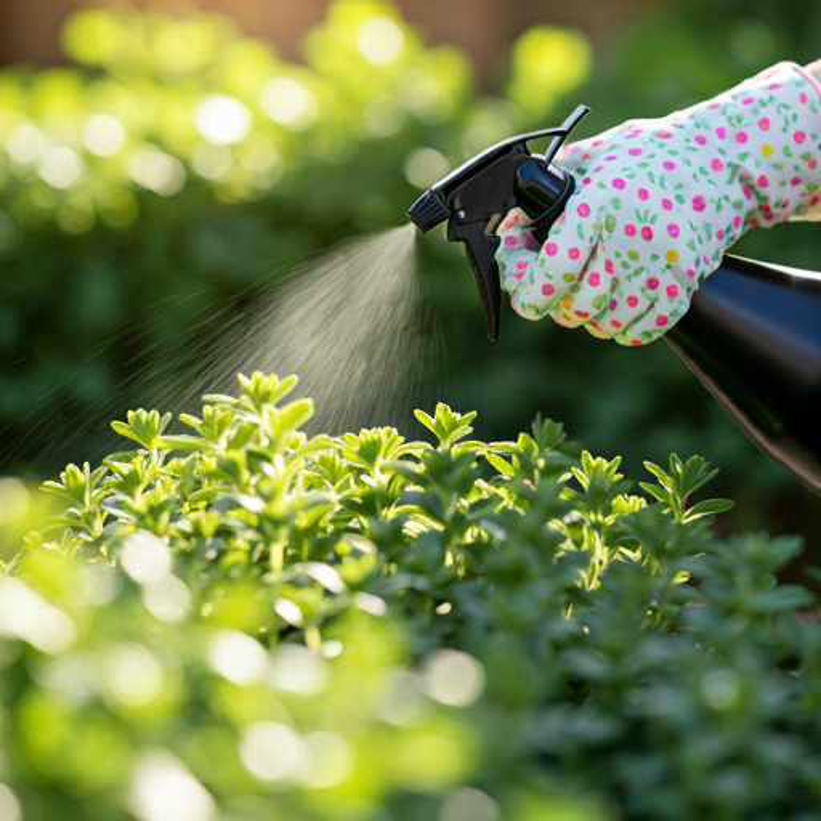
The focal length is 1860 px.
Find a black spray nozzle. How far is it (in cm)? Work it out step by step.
Position in the image: (494, 201)
Edge pixels: (467, 250), (579, 106)
Size in the image = sqrt((579 - 467)^2 + (250 - 106)^2) = 182 px
Real size: about 9.0 cm
Distance = focal length * real size / size in the image = 1860 * 9.0 / 182 = 92.0 cm
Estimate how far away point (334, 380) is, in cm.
120.4
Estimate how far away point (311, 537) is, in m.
0.779
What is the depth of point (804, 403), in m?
0.882
